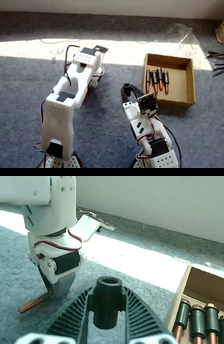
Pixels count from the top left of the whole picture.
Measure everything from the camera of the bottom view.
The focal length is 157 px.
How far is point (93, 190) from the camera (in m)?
0.48
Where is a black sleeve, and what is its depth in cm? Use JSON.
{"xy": [106, 302], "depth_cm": 11.6}
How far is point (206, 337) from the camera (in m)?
0.20
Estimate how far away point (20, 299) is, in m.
0.24
